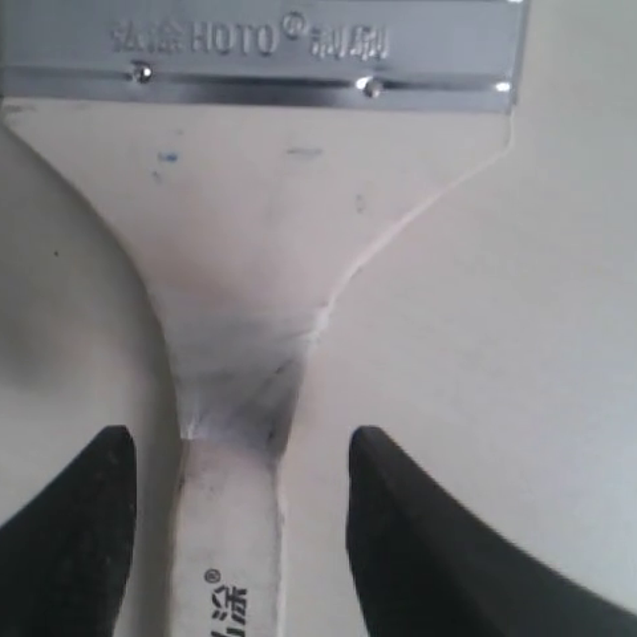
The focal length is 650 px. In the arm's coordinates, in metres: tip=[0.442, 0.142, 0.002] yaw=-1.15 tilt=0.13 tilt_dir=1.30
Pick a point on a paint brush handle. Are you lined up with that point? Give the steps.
Paint brush handle: at (228, 534)
Going straight down, the gripper lands at: (244, 421)
Offset right in the image ~ -0.002 m
Offset up in the image ~ -0.024 m
Image right, in the arm's axes = (cos(yaw), sin(yaw)) = (cos(-1.15), sin(-1.15)) = (0.408, -0.913)
Image up, in the arm's axes = (-sin(yaw), cos(yaw)) = (0.913, 0.408)
Move = offset right * image right + offset up * image up = -0.002 * (0.408, -0.913) + (-0.024) * (0.913, 0.408) = (-0.023, -0.008) m
New position = tip + move = (0.442, 0.142) + (-0.023, -0.008) = (0.419, 0.134) m
Distance to move = sqrt((-0.023)**2 + (-0.008)**2) = 0.024 m
Lined up (within 0.02 m)? 0.024 >= 0.02, so no
